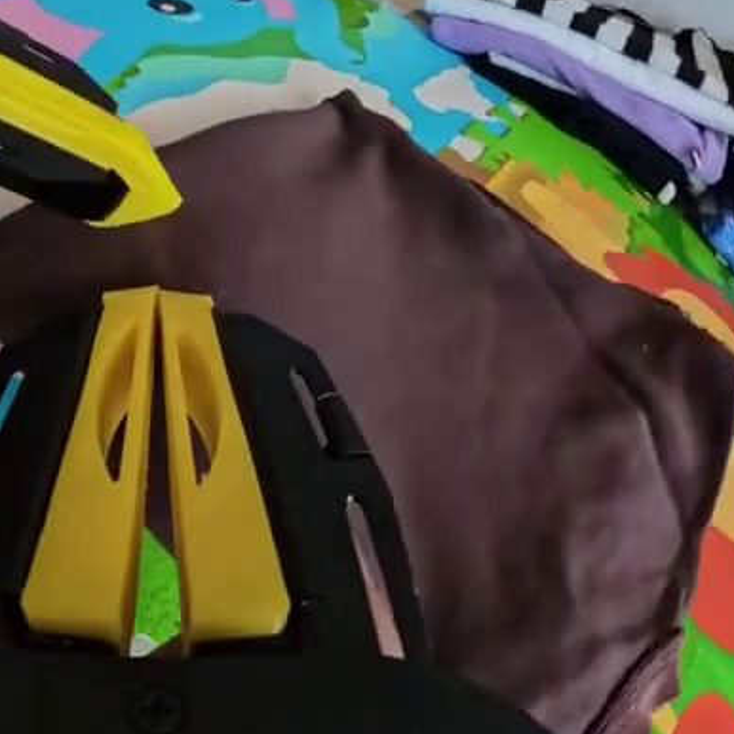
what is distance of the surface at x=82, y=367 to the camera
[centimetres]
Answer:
8.3 cm
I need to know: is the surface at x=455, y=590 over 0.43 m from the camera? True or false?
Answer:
false
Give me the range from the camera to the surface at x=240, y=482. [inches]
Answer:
3.0 in
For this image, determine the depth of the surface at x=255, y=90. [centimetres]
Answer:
38.6 cm
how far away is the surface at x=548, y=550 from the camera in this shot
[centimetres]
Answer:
24.1 cm
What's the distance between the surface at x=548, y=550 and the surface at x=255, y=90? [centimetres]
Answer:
37.2 cm
